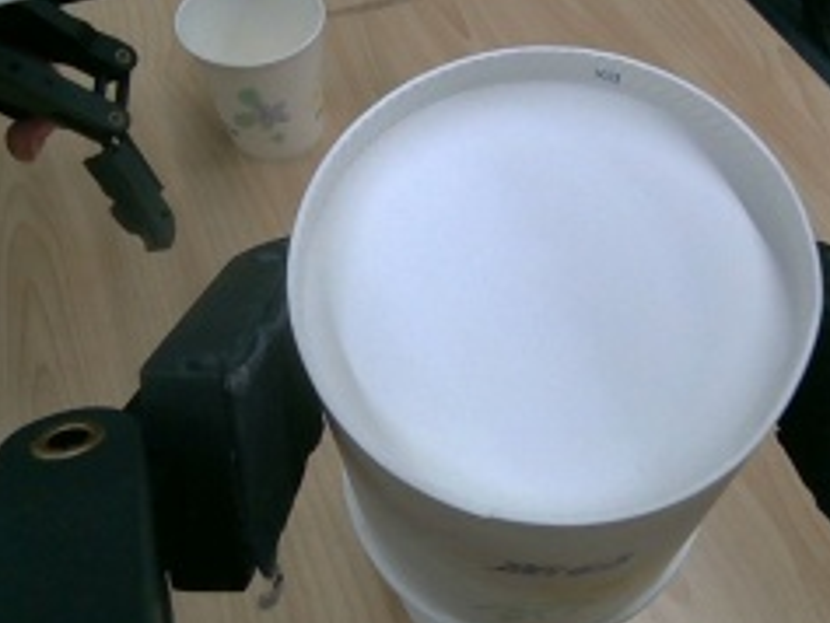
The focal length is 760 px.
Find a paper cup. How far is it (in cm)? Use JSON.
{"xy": [555, 264], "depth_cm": 8.5}
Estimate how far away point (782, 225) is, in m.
0.084
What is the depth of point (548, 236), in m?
0.086
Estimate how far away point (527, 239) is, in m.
0.086
